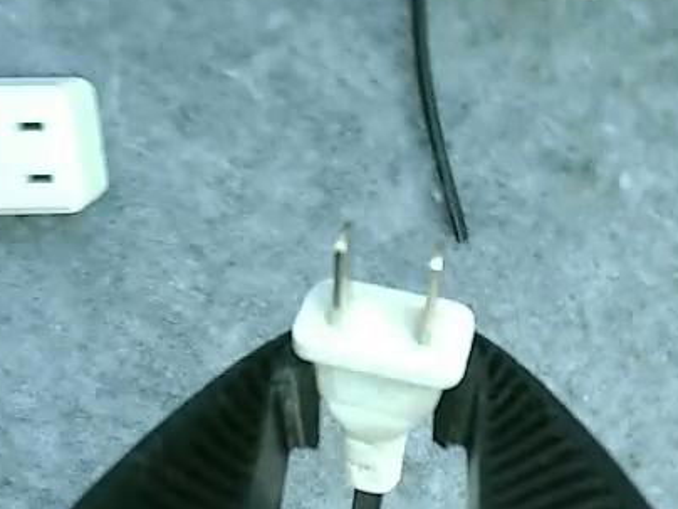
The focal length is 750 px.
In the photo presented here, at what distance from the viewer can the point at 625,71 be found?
0.560 ft

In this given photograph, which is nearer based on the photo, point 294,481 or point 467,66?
point 467,66

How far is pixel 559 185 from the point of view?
18.5cm

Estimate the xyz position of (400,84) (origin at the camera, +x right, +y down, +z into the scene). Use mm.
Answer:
(14, -40, 177)

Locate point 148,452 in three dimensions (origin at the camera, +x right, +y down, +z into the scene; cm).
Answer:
(-2.4, 2.5, 9.9)

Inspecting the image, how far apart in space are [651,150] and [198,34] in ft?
0.37

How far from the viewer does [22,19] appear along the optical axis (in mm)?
179

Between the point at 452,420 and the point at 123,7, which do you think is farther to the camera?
the point at 123,7

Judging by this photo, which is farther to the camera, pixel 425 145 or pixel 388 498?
pixel 388 498

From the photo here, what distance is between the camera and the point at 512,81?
0.17m

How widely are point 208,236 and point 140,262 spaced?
2.0cm

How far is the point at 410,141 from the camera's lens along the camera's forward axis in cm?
18.3

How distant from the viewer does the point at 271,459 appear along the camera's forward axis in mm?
105

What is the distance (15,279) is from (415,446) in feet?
0.39

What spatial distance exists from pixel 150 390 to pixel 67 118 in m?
0.09

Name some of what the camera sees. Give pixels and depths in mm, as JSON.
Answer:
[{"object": "two-prong plug", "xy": [381, 336], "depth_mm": 112}]

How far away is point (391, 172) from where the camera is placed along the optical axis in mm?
187

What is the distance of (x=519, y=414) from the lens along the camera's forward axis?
0.11m
